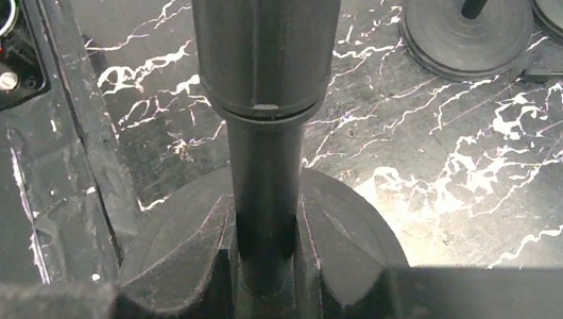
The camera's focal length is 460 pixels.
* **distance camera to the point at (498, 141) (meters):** 0.393
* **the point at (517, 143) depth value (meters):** 0.391
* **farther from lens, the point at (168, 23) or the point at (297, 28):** point at (168, 23)
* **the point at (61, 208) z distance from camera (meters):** 0.414
